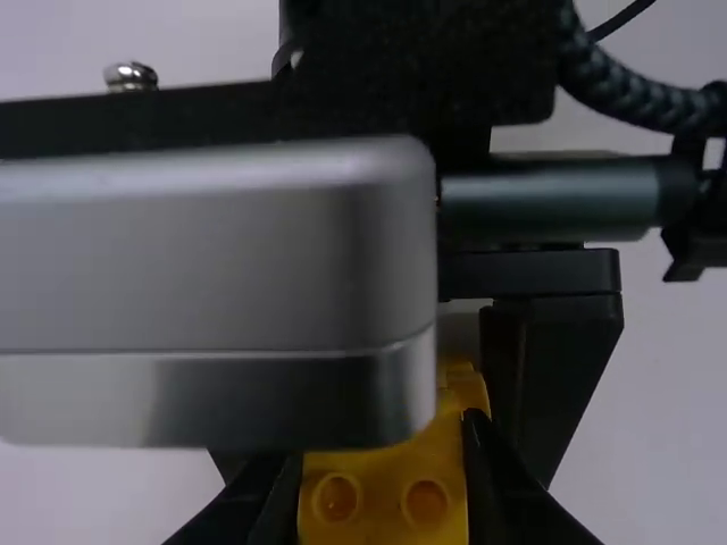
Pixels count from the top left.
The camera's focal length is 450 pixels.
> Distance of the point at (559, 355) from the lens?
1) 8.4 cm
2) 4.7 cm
1)
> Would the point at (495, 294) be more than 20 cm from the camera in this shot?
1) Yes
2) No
2)
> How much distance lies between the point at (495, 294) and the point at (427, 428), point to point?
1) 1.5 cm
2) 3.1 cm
2)
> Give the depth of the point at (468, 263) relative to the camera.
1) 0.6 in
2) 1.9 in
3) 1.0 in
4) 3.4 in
4)
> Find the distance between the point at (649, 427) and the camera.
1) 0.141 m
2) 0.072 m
1)
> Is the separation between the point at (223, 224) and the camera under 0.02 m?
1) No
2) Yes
1)
